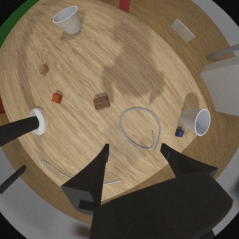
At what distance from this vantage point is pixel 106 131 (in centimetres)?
24.7

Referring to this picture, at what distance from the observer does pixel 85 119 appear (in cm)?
24.0

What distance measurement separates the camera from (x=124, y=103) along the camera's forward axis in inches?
9.18

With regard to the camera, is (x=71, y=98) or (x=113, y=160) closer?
(x=71, y=98)

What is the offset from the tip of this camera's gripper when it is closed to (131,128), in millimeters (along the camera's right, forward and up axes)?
(7, 119, 17)

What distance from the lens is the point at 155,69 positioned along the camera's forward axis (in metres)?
0.216

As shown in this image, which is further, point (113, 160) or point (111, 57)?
point (113, 160)

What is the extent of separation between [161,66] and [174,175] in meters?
2.037

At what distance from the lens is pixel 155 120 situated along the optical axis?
0.795 feet

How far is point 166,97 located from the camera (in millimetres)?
230

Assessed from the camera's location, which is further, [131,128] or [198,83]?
[198,83]

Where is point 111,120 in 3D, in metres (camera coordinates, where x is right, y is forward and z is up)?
(-0.021, 0.241, -0.004)

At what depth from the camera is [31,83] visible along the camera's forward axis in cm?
21.3

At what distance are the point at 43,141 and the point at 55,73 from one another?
234 mm

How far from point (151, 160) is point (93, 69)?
0.314 metres

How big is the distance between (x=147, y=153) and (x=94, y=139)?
0.160 meters

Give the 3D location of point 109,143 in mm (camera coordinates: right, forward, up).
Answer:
(-27, 254, -67)

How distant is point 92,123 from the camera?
24.2 cm

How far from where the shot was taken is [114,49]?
0.204 metres

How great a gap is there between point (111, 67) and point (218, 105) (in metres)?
2.042

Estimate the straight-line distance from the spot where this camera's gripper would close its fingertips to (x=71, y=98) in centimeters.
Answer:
21.0

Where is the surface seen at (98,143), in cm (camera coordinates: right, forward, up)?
(-5.8, 25.4, -6.8)

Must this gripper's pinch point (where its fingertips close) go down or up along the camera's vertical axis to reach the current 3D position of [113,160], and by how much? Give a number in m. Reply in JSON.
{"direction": "down", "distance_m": 0.084}

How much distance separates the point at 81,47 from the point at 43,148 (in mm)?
370

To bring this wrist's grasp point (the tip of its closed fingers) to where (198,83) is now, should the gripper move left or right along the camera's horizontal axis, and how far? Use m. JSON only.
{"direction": "right", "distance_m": 1.296}
